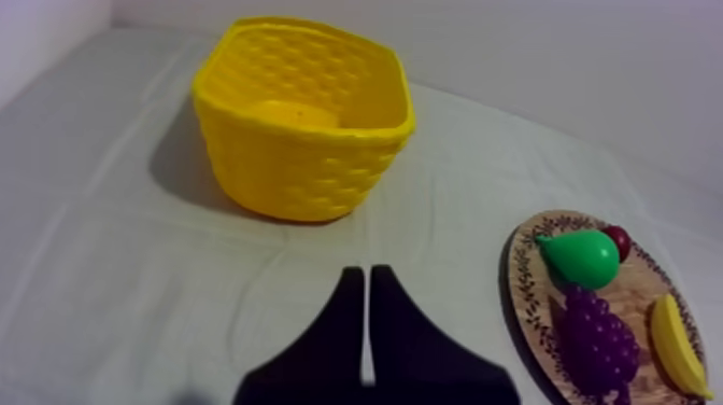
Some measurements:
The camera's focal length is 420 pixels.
Work out how far the basket @ (305, 112) is from the camera's viewpoint. 537 millimeters.
What is the distance between the spot at (325, 207) and the basket @ (305, 112), measured point to point? 207 millimeters.
So is the spot at (494, 215) further from the camera than 200 millimeters, would you say? Write 1 for yes and 0 for no. 1
